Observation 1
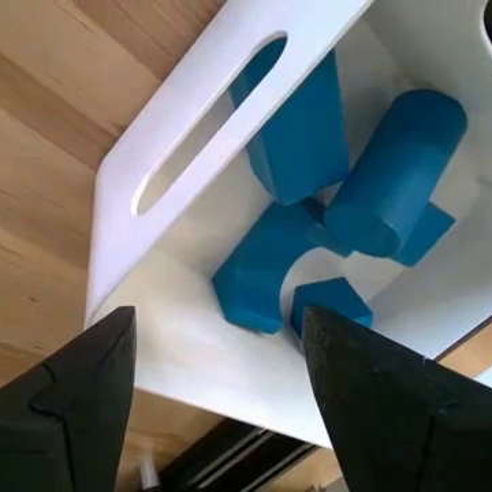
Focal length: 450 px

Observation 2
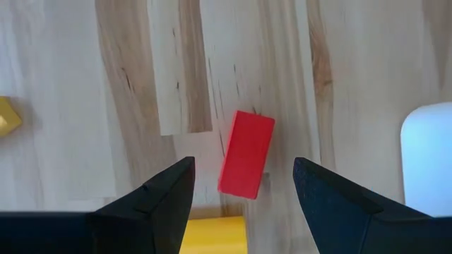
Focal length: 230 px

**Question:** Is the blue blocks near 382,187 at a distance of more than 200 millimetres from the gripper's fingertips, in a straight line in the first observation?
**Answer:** no

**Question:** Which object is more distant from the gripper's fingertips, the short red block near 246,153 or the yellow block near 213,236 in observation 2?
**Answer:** the yellow block

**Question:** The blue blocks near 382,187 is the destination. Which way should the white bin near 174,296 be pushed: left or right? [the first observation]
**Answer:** right

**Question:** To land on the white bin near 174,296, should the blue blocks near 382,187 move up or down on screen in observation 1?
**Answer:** down

